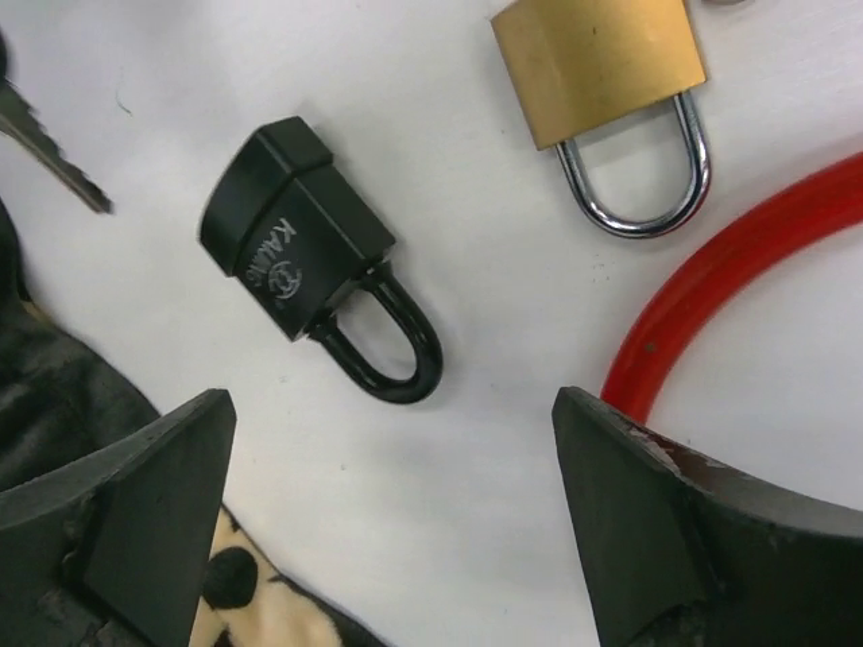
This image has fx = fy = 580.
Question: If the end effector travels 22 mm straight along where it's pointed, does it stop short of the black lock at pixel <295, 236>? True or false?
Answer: True

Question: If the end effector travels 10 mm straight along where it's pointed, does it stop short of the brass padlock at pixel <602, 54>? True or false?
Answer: True

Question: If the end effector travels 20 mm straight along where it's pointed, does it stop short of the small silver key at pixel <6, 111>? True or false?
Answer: True

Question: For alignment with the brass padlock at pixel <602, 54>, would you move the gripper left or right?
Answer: Right for the brass padlock at pixel <602, 54>.

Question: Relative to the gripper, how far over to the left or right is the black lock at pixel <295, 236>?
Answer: Just about 1.1 in to the left.

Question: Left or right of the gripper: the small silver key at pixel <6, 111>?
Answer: Pretty sure it's left.

